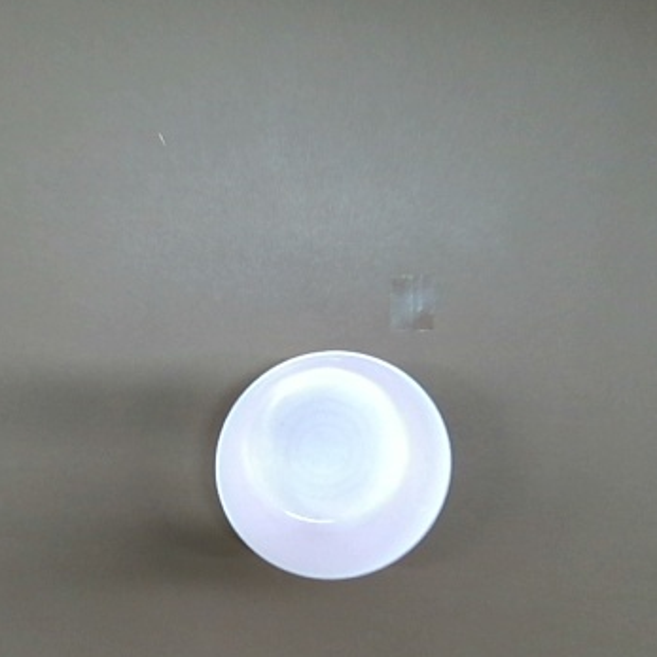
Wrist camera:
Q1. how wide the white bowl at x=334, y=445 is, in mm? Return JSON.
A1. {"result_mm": 122}

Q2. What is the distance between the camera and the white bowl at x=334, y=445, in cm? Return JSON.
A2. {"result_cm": 41.3}

